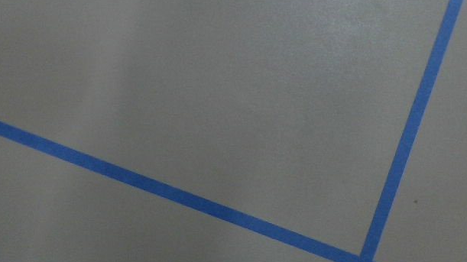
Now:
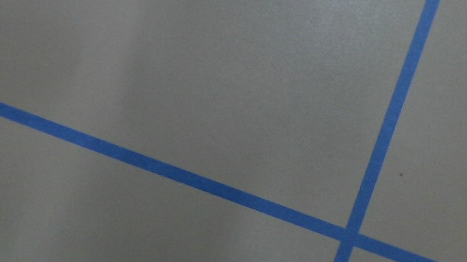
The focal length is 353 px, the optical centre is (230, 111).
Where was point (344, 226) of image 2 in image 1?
[357, 254]
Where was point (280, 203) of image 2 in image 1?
[292, 230]
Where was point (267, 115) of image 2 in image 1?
[280, 140]
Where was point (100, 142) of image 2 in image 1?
[109, 166]
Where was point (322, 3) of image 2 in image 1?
[336, 26]
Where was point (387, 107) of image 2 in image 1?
[401, 132]
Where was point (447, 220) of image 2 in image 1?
[462, 248]
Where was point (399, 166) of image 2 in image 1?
[413, 192]
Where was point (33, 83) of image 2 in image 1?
[41, 105]
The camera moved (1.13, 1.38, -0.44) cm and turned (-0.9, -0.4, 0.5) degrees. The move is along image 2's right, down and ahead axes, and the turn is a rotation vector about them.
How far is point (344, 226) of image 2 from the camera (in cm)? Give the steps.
Same point in image 1: (357, 254)
Lens distortion: small
With the camera's turn undone = (357, 254) rotated by (0.9, 0.4, -0.5) degrees = (360, 247)
Parallax in y = 247 - 226 = 21 px
Pixels from centre = 247 - 111 = 136 px
Depth = (focal length × move down - pixels from centre × move ahead) / parallax = (353 × 1.38 - 136 × (-0.44)) / 21 = (487.14 - (-59.84)) / 21 = 546.98 / 21 = 26.0 cm
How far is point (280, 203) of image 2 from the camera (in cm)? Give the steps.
Same point in image 1: (292, 230)
Lens distortion: small
With the camera's turn undone = (292, 230) rotated by (0.9, 0.4, -0.5) degrees = (295, 223)
Parallax in y = 223 - 203 = 20 px
Pixels from centre = 223 - 111 = 112 px
Depth = (focal length × move down - pixels from centre × move ahead) / parallax = (353 × 1.38 - 112 × (-0.44)) / 20 = (487.14 - (-49.28)) / 20 = 536.42 / 20 = 26.8 cm
